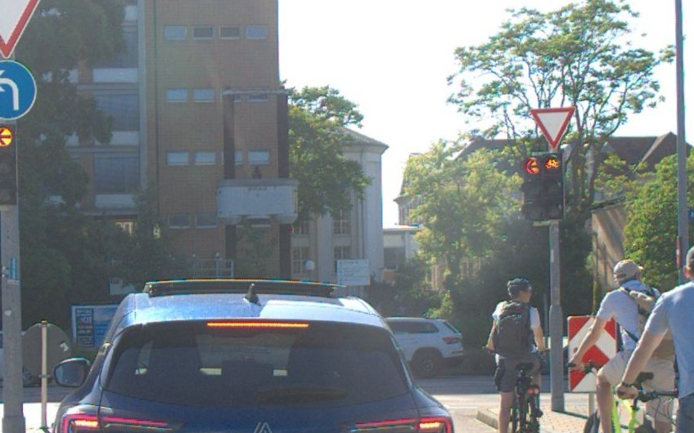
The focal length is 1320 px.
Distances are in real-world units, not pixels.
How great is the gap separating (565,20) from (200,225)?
24.4 metres

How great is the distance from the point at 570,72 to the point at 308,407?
64.2m

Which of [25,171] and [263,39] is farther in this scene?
[263,39]

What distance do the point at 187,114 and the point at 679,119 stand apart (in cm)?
5565

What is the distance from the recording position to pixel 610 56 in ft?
226

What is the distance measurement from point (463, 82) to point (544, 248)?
102 feet

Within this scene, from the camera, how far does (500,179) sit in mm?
79878

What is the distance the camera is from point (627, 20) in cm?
7129

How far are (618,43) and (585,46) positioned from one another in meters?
2.14

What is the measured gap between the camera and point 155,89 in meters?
79.5

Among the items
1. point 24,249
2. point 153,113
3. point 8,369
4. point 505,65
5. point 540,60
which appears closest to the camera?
point 8,369

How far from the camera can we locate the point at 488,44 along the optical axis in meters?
68.6

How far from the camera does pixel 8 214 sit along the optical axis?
5147 cm

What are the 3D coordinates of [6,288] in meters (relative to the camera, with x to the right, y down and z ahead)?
(-13.63, 2.75, 52.03)

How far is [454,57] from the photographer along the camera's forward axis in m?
69.4

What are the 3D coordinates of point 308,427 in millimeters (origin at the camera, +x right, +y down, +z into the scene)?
(-143, 740, 4825)

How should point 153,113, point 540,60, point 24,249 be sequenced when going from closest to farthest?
point 24,249
point 540,60
point 153,113

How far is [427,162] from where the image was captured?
3125 inches

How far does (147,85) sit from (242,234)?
1625 cm

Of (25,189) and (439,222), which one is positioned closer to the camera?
(25,189)

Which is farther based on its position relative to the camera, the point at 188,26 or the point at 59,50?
the point at 188,26

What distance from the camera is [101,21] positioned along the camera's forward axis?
5588 centimetres

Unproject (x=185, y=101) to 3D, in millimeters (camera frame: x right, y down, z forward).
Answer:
(-9767, -6612, 79669)
